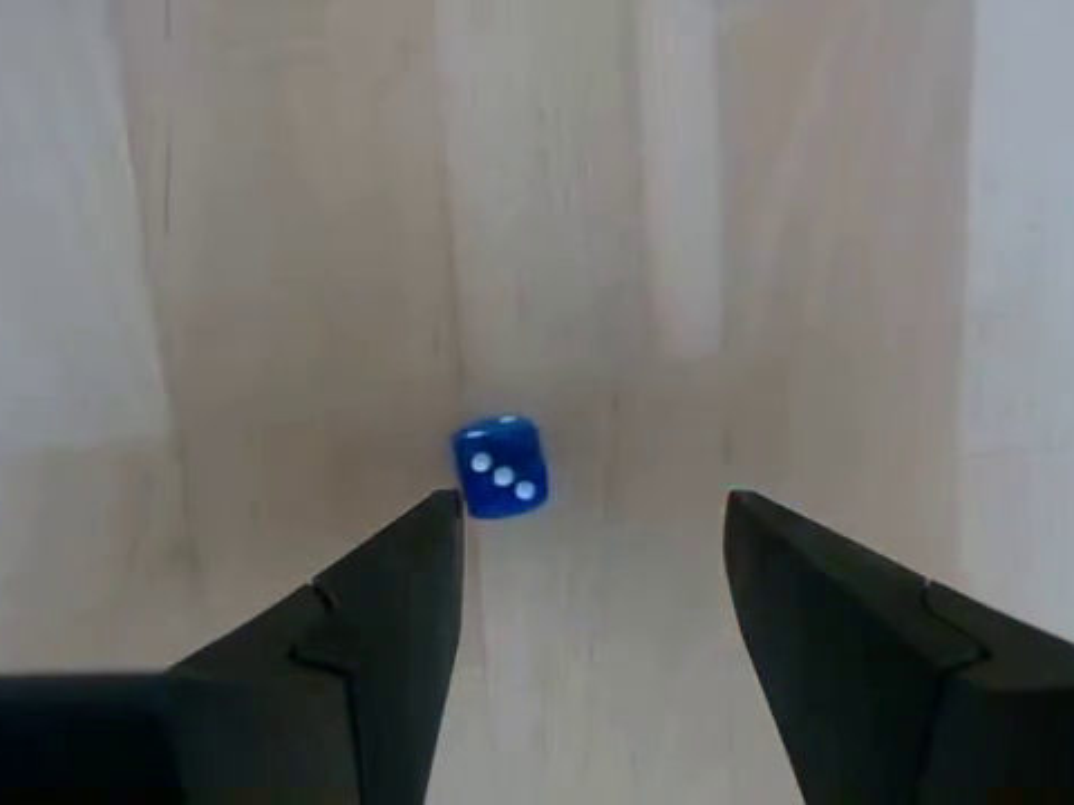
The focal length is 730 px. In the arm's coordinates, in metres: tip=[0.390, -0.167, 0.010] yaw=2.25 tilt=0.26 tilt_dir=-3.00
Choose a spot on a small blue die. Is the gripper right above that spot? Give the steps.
Small blue die: at (497, 468)
Going straight down, the gripper lands at: (579, 489)
Gap right in the picture ≈ -0.016 m
Gap up in the picture ≈ 0.006 m
Picture right, in the arm's axes = (cos(yaw), sin(yaw)) = (cos(2.25), sin(2.25)) = (-0.628, 0.778)
Picture up, in the arm's axes = (-sin(yaw), cos(yaw)) = (-0.778, -0.628)
Move = gap right · picture right + gap up · picture up = -0.016 · (-0.628, 0.778) + 0.006 · (-0.778, -0.628) = (0.005, -0.016) m
Goal = tip + move = (0.390, -0.167) + (0.005, -0.016) = (0.395, -0.183) m
Distance to move = √(0.005² + (-0.016)²) = 0.017 m
Lined up (within 0.02 m)? 0.017 < 0.02, so yes
